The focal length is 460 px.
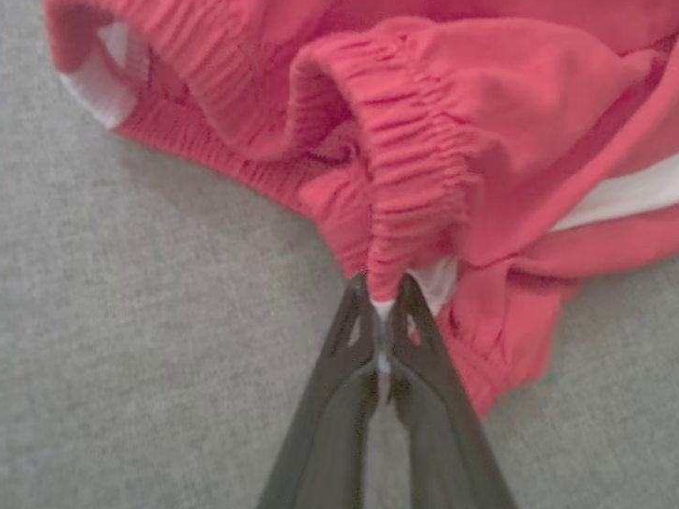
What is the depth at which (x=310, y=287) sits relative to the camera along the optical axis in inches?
4.91

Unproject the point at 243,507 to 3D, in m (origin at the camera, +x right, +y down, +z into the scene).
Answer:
(-0.021, 0.056, 0.103)

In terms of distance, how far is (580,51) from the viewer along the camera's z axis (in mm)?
101

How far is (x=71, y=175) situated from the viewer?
0.416ft

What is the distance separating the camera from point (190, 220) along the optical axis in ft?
0.41

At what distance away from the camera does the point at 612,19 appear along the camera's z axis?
13.9cm

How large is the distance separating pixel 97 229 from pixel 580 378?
0.14m

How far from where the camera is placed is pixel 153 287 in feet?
0.39

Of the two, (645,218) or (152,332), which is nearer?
(152,332)

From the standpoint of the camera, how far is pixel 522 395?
0.12m

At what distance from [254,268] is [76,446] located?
5.6 cm

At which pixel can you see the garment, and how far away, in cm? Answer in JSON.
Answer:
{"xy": [493, 77], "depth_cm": 8.9}

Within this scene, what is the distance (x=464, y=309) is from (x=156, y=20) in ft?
0.30

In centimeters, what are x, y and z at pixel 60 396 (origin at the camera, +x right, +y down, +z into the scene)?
(-6.2, 3.2, 10.6)

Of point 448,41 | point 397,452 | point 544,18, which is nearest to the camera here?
point 448,41

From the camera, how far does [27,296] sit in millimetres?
113

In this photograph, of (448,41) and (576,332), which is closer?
(448,41)

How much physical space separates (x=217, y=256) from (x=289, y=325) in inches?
1.04
